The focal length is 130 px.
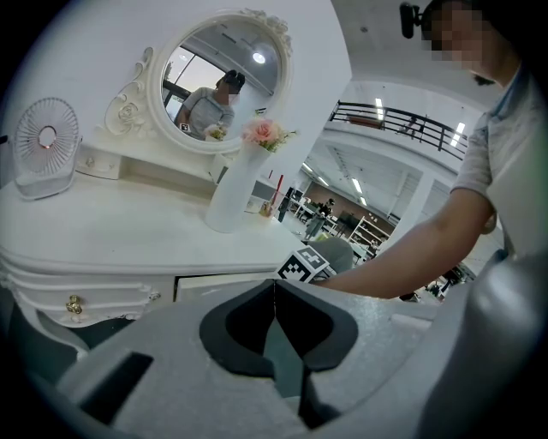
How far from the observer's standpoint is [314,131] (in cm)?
74.5

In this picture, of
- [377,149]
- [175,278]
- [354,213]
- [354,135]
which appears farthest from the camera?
[354,213]

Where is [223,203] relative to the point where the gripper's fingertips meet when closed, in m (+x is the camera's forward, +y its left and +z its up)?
(0.194, 0.132, 0.085)

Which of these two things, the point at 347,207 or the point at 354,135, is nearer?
the point at 354,135

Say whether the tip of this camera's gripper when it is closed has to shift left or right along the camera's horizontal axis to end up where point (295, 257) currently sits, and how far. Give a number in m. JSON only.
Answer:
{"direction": "right", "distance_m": 0.034}

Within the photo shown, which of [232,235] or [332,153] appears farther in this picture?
[332,153]

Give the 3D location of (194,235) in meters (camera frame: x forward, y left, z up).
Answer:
(0.262, 0.179, -0.042)

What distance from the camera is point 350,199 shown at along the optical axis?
4.407 metres

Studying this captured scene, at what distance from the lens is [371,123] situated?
7.395 ft

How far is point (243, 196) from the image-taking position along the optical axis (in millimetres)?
320

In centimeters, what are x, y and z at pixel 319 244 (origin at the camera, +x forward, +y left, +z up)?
(111.4, -41.2, -25.5)

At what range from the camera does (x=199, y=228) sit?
29.3cm

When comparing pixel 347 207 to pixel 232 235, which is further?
pixel 347 207

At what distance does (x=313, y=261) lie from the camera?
0.794ft

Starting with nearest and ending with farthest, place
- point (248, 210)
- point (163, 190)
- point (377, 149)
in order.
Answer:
point (163, 190) → point (248, 210) → point (377, 149)

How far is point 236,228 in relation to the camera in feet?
1.240

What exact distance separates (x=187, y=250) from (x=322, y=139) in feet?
12.322

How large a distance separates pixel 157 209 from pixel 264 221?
1.316ft

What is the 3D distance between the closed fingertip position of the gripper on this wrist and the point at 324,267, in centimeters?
16.6

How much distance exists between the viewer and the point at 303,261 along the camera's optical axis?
22.9 cm

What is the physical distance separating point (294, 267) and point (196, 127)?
57.8 cm

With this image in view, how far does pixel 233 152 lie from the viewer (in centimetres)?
49.4

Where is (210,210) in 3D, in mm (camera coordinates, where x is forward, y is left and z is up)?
(315, 167, 16)

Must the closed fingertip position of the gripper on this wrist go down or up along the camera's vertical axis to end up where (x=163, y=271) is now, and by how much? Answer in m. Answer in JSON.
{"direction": "down", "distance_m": 0.034}

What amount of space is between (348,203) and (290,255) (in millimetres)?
5170

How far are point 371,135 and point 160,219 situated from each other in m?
3.290

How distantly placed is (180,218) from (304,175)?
15.158 ft
